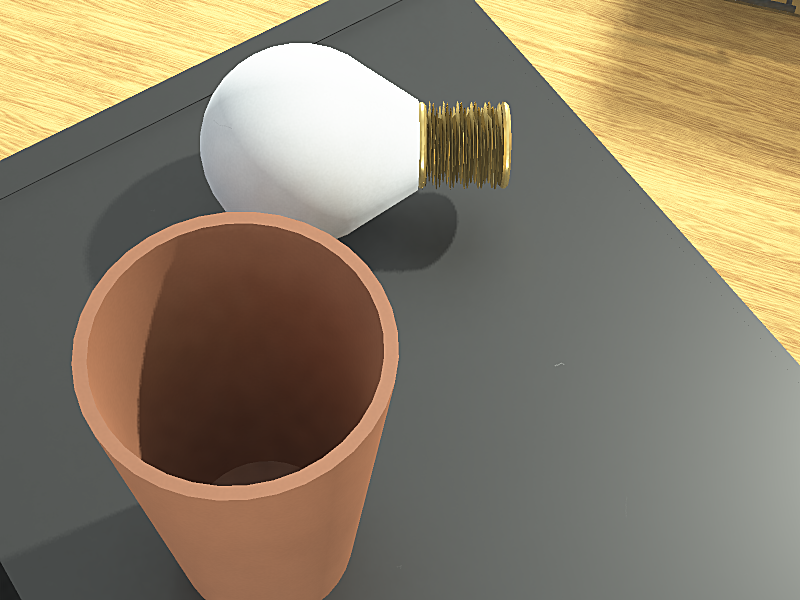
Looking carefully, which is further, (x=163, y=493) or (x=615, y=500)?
(x=615, y=500)

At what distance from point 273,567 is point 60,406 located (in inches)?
4.23

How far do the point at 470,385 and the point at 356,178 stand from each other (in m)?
0.068

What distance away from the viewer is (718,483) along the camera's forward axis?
1.320 feet

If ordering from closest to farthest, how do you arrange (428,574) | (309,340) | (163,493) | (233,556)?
(163,493) < (233,556) < (309,340) < (428,574)

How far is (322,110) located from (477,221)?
7.2cm

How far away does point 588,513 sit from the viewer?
39.7 centimetres

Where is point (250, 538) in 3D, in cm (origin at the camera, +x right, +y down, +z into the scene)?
(-3.2, 5.0, 30.6)

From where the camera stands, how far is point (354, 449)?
0.940 ft

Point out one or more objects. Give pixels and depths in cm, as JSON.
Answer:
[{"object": "bulb", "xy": [338, 140], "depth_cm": 39.4}]

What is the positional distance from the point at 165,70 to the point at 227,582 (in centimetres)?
176.1

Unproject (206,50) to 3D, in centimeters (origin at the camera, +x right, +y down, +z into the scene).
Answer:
(-27.4, -35.3, 205.7)

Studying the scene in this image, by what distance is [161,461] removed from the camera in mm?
357

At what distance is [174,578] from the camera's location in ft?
1.264

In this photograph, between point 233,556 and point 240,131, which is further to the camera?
point 240,131

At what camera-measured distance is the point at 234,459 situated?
393 millimetres

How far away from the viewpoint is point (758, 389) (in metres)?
0.417

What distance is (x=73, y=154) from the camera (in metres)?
0.452
